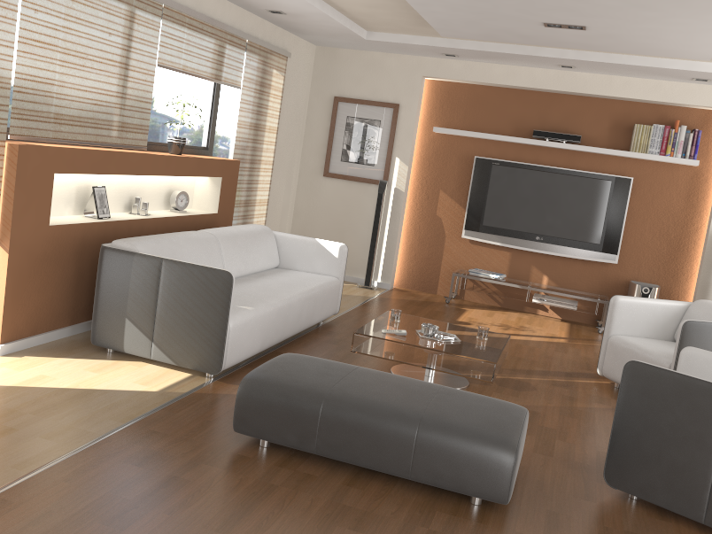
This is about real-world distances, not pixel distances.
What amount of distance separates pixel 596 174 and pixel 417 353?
12.5 ft

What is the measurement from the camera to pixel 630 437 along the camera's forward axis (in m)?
3.68

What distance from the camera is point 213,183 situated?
6742mm

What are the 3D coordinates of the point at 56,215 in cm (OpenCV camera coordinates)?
(-196, -34, 505)

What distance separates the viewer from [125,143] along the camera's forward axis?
5.36m

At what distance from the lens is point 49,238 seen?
4.64 m

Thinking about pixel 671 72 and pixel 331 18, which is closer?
pixel 331 18

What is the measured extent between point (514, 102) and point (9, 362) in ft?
19.1

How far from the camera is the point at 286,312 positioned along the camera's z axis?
5337 millimetres

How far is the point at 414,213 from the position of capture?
8.69m

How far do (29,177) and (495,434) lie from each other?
2902 millimetres

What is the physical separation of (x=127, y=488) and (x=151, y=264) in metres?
1.74

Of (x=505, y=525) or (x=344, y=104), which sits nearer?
(x=505, y=525)

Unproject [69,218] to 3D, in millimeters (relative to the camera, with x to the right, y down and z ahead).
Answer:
(-1875, -318, 5061)

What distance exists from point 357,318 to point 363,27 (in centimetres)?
276

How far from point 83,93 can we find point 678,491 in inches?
156

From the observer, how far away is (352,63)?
8.47 meters

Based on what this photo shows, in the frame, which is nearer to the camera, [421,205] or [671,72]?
[671,72]

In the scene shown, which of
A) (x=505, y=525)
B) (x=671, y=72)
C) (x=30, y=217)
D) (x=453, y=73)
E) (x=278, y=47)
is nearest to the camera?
(x=505, y=525)

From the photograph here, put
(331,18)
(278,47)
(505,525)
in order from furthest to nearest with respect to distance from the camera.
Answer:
(278,47)
(331,18)
(505,525)

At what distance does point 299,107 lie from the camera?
843cm

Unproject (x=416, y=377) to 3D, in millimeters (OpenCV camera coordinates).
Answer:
(398, 729, 5231)

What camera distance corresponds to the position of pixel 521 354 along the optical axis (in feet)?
21.0
